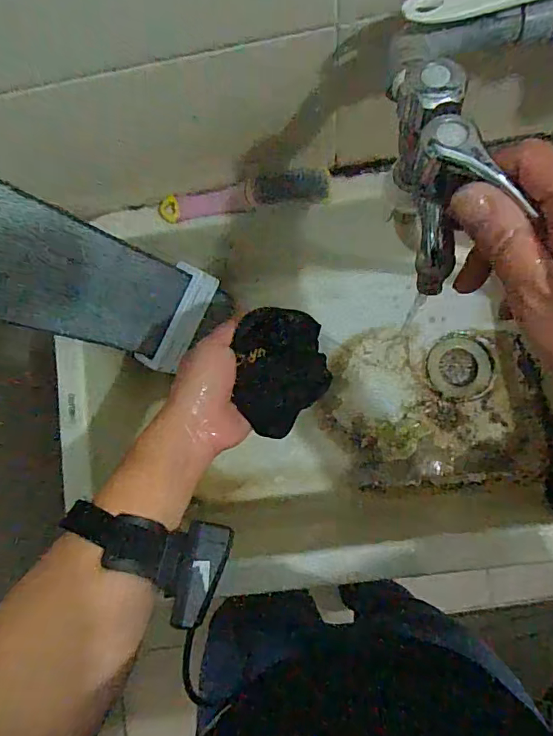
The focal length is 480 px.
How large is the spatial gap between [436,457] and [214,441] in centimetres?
36.9

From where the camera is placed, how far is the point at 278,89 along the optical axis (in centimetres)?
50.8

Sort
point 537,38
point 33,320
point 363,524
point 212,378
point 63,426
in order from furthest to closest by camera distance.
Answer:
point 363,524 > point 63,426 > point 33,320 > point 212,378 > point 537,38

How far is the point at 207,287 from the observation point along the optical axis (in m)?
0.596

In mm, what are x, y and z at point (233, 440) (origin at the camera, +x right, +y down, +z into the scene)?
(-35, 60, 398)

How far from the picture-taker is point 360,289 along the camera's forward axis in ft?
2.161

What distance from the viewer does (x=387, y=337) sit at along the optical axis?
2.165 ft

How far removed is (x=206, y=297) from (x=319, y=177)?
0.203 meters

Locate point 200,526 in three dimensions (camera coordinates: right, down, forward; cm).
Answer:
(-5.6, 11.6, 35.2)

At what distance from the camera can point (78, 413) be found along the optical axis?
0.510 m

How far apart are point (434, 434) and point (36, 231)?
20.48 inches

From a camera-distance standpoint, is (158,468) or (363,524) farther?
(363,524)

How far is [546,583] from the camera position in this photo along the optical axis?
15.80 inches

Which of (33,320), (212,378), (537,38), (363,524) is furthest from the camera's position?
(363,524)

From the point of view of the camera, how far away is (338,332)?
669 mm

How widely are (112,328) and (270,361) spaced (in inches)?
8.19

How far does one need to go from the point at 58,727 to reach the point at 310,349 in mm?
312

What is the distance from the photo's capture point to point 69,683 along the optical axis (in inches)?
11.00

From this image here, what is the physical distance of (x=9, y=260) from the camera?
0.404m

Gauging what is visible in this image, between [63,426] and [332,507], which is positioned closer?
[63,426]

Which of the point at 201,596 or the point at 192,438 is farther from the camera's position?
the point at 192,438

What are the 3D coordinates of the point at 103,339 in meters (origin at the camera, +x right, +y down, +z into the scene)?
(-0.189, -0.031, 0.523)

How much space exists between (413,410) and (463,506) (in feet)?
0.450
